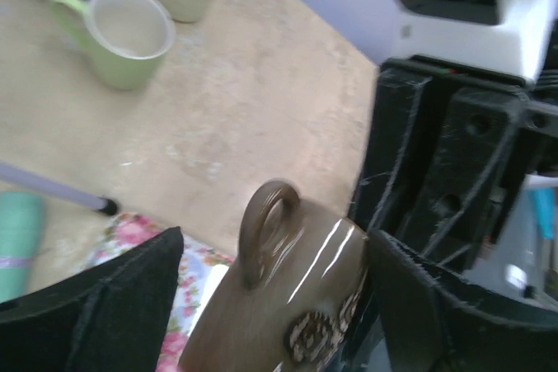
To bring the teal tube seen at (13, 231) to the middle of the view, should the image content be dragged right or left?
right
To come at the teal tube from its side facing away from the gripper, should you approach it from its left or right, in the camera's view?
left
